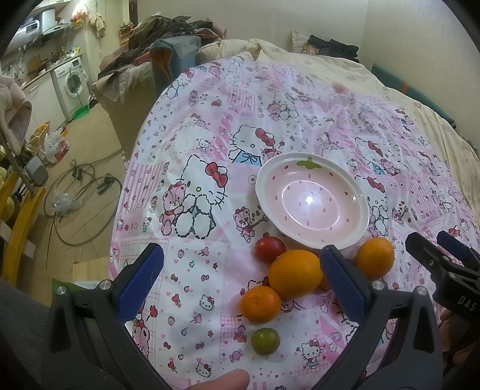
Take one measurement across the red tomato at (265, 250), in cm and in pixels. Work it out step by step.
Physical size ~ 3.5 cm
Endpoints: (258, 257), (279, 239)
Apparent size = sqrt((279 - 258)**2 + (257 - 239)**2) = 28 px
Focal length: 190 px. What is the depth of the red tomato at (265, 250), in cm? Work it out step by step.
Distance from the camera = focal length * physical size / apparent size = 190 * 3.5 / 28 = 23.8 cm
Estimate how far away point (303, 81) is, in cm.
64.8
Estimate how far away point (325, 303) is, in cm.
18.6
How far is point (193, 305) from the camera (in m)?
0.170
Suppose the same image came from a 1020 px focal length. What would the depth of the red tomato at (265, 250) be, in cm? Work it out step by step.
Distance from the camera = focal length * physical size / apparent size = 1020 * 3.5 / 28 = 127.5 cm
